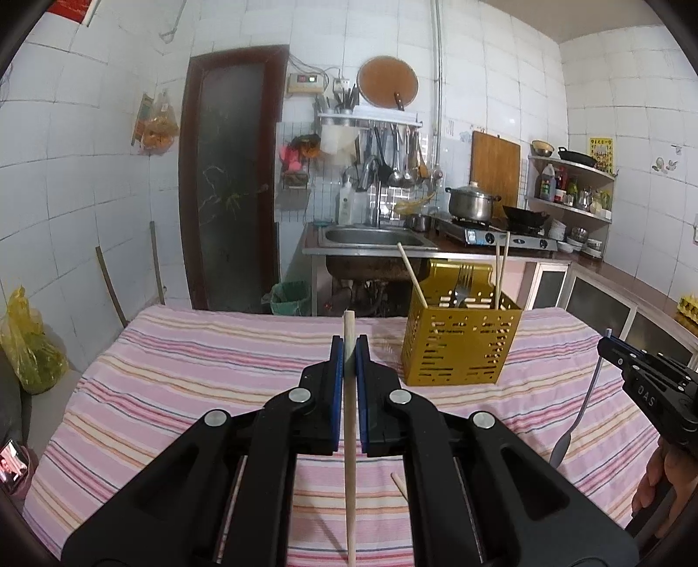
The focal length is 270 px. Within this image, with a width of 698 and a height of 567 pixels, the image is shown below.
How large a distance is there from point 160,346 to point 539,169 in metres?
2.294

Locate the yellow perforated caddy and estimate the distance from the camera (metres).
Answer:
(458, 349), 0.334 metres

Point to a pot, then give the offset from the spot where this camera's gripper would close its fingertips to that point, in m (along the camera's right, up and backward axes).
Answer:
(473, 203), offset (0.619, 0.403, -1.069)

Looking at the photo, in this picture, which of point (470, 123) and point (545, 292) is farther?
point (470, 123)

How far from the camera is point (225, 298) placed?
1.683 metres

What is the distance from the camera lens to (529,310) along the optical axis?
1.845 ft

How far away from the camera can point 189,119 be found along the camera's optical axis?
122.0cm

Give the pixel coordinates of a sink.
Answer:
[371,238]

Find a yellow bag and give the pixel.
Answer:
[31,345]

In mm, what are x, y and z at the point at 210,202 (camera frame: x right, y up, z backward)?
(-840, 458, -1443)

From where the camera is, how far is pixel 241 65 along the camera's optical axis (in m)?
1.148

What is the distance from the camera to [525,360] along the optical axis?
387 millimetres

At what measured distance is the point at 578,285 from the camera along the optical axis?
3.794ft

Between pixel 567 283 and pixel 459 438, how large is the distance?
5.694ft

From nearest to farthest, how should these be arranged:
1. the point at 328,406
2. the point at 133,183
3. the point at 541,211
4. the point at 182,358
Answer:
the point at 328,406
the point at 182,358
the point at 133,183
the point at 541,211

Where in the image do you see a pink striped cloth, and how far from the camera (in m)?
(196,371), 0.332 m

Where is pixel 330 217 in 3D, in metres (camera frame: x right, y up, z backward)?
(-0.105, 0.348, -1.540)

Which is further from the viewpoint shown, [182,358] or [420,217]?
[420,217]

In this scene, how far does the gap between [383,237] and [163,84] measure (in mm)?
1717

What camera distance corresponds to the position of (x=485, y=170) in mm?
1520

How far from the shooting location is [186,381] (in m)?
0.307

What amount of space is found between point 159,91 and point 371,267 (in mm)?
1738

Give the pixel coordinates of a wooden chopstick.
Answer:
[350, 458]
